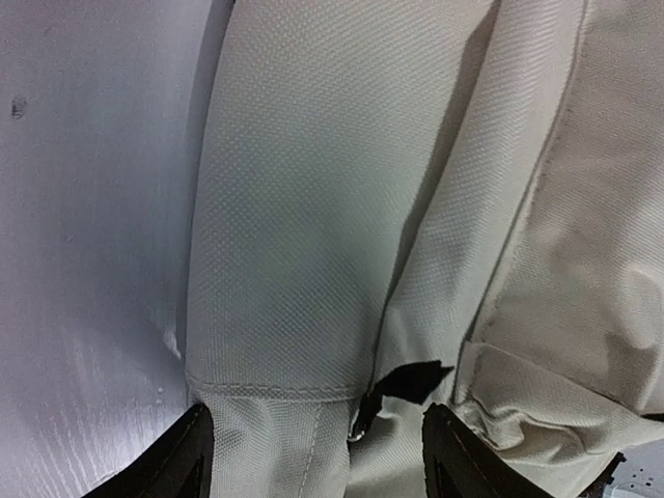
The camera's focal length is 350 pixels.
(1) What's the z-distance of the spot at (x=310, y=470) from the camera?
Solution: The camera is 10.3 cm from the spot at (x=310, y=470).
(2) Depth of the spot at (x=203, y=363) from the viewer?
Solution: It's roughly 8.5 cm from the lens.
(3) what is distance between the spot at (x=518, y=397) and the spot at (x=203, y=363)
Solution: The distance is about 11.2 cm.
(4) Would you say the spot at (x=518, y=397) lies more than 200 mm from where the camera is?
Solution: No.
